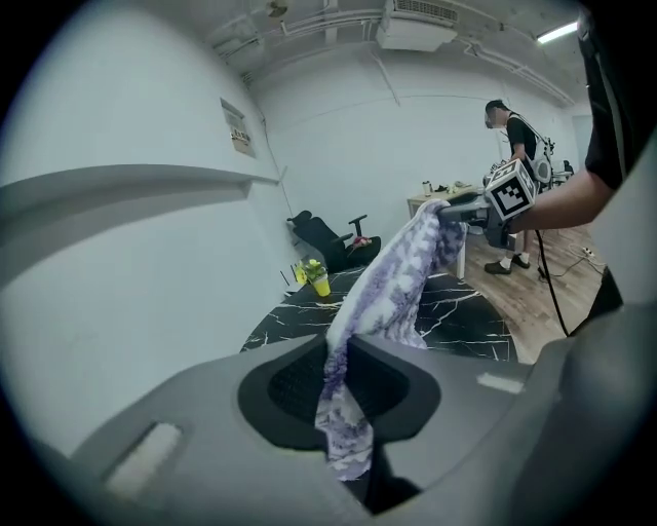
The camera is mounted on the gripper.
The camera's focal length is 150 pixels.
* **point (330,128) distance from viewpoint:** 1.570 m.
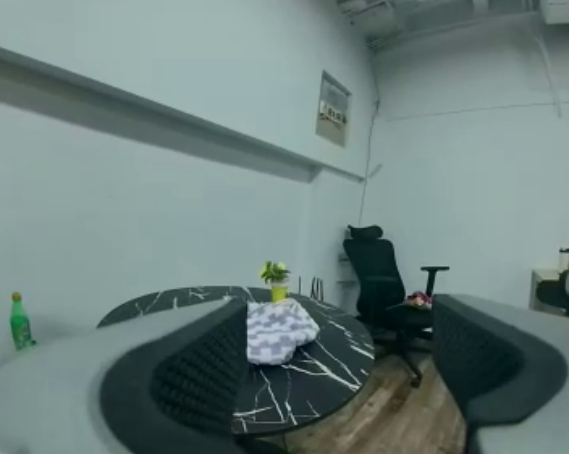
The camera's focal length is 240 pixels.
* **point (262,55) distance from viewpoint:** 1.236 m.
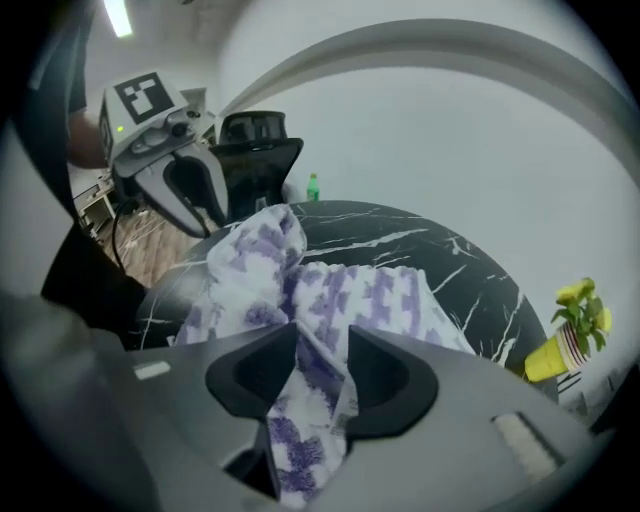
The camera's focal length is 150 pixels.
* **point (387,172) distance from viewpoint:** 0.685 m.
